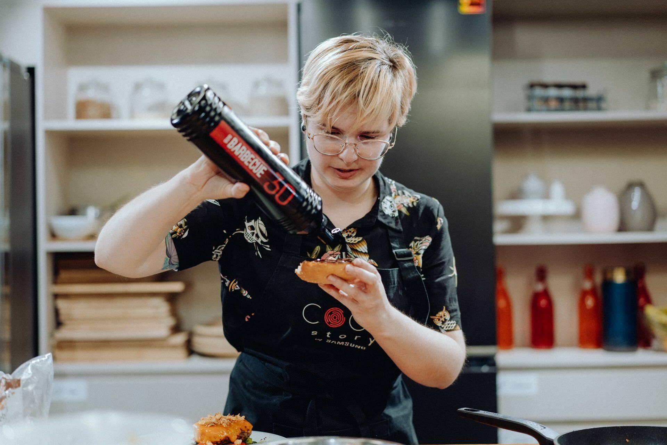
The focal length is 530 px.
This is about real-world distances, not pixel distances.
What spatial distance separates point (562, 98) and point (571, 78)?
320 mm

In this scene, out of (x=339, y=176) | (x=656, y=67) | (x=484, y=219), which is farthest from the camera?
(x=656, y=67)

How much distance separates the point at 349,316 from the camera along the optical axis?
108 cm

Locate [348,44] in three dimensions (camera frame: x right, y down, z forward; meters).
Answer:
(0.03, -0.34, 1.02)

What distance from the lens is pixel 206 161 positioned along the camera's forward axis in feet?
2.67

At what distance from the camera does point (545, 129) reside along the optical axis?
7.83 ft

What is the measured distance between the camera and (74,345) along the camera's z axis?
213cm

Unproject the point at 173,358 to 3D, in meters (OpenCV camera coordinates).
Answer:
(-0.65, 0.55, 2.13)

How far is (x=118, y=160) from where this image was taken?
2.42 m

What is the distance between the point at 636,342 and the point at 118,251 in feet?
7.01

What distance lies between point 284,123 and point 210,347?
0.96 metres

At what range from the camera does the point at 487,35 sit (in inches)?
77.6

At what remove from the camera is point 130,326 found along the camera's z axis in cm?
212

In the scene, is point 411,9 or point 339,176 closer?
point 339,176

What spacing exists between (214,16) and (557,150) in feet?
5.41

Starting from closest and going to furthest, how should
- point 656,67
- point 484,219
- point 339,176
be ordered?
point 339,176
point 484,219
point 656,67

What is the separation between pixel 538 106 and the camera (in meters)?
2.18

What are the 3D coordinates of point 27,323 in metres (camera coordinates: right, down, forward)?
(-1.21, 0.40, 2.08)

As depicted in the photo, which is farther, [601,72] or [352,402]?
[601,72]

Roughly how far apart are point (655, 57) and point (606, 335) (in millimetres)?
1292

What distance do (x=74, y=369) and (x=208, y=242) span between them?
1363 mm

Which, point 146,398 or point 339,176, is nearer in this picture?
point 339,176

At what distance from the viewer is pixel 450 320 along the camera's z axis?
111cm
